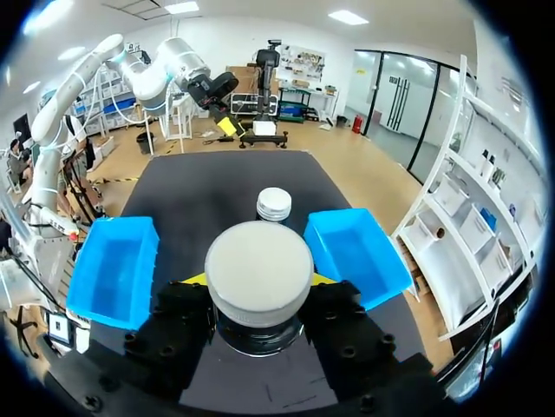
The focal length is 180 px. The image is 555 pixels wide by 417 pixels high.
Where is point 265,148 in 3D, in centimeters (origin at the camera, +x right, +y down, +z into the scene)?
(-2.4, -76.8, 253.2)

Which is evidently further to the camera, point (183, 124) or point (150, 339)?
point (183, 124)

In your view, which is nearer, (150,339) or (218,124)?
(150,339)

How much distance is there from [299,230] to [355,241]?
0.147 metres

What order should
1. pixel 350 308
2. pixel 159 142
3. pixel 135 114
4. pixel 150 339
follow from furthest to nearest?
pixel 135 114
pixel 159 142
pixel 350 308
pixel 150 339

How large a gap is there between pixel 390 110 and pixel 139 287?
14.238 feet

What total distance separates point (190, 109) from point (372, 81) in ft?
13.518

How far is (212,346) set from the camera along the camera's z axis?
0.222 m

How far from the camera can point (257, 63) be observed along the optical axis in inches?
77.61

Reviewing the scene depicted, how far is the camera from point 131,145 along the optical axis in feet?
7.696

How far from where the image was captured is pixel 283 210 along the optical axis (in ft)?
0.664

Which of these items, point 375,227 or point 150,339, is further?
point 375,227

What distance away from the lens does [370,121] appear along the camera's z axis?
11.458 ft

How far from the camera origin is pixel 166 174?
1.827ft

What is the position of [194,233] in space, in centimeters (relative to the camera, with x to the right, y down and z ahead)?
(-16.7, 6.9, 39.5)

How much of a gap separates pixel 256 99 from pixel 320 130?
1436 mm

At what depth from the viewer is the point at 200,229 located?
0.407 meters

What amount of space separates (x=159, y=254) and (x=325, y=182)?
0.545 metres

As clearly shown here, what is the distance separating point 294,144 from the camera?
2744mm

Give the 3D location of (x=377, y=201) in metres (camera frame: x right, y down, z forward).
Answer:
(1.287, -0.024, 1.873)

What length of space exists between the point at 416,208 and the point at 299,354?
1.519 metres

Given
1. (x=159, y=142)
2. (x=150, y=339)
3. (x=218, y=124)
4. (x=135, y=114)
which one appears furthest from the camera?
(x=135, y=114)

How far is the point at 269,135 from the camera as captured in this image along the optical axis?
2.482 m
